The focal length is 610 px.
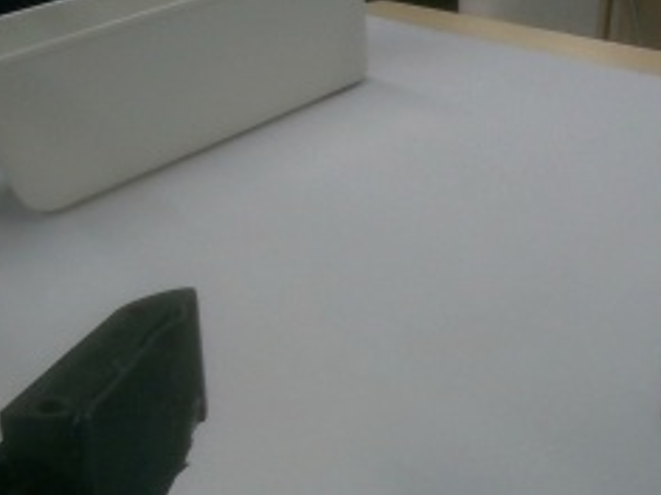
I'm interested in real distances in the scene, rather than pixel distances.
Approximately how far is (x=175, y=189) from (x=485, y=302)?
213 mm

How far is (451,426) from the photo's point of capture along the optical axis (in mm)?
214

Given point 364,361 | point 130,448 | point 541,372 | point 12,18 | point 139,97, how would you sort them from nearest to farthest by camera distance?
point 130,448 → point 541,372 → point 364,361 → point 139,97 → point 12,18

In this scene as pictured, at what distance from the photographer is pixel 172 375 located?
89 mm

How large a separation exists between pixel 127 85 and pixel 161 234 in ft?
0.316

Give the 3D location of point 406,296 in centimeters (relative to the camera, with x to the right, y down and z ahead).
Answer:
(3.5, 2.2, 27.4)

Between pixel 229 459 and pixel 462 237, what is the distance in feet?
0.509

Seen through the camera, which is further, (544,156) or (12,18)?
(12,18)

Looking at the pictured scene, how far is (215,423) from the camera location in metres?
0.234

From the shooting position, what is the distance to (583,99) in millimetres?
401

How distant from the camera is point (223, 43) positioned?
1.304 ft

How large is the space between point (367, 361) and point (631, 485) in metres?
0.106

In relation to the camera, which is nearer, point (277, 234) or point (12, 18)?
point (277, 234)

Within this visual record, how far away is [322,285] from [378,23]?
380 millimetres

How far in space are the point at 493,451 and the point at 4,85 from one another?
31.1 cm

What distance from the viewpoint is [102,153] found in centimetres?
38.6

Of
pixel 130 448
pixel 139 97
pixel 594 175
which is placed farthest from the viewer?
pixel 139 97

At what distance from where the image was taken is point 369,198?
0.345m

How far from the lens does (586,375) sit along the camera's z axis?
0.723 ft

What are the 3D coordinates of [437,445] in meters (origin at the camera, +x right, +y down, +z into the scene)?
(0.038, 0.069, 0.208)

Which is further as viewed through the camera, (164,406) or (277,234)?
(277,234)

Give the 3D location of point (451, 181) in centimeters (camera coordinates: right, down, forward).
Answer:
(6.9, -3.7, 34.6)

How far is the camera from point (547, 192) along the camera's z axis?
322mm
